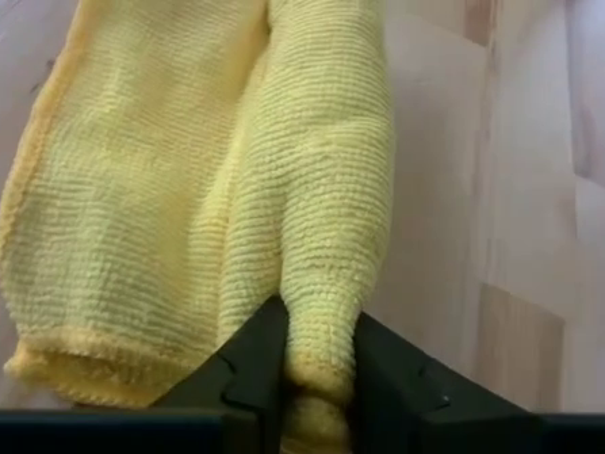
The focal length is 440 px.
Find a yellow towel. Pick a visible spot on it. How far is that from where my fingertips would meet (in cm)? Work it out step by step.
Where the fingertips would meet: at (316, 324), depth ~ 11.0 cm
Yellow towel: at (195, 201), depth ~ 12.3 cm
Ahead = object depth - fingertip depth = 12.3 - 11.0 = 1.3 cm
Right of the fingertips ~ -3.3 cm
Down from the fingertips ~ -3.2 cm
Total distance = sqrt(ahead**2 + right**2 + down**2) = sqrt(1.3**2 + (-3.3)**2 + (-3.2)**2) = 4.8 cm
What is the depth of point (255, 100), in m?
0.130
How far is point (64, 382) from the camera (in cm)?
10.3
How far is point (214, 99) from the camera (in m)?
0.139
